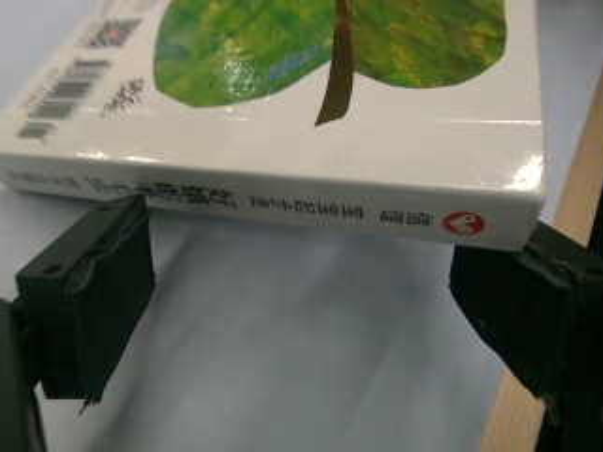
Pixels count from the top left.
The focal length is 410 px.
What's the depth to point <596, 396>? Measure in mm. 69
What's the distance between the pale blue table at <274, 377> and the white book at <293, 123>? Measure in mm. 64
Work out whether the pale blue table at <274, 377> or point <583, 400> is the more distant one. pale blue table at <274, 377>
What is the distance between point <68, 155> and point <227, 377>, measured point to point? Measure in mm. 65
Is it the case that the white book at <293, 123> lies farther from the camera than point <566, 38>? Nope.
From the camera's point of view, is point <227, 377> more than 63 mm away? Yep.
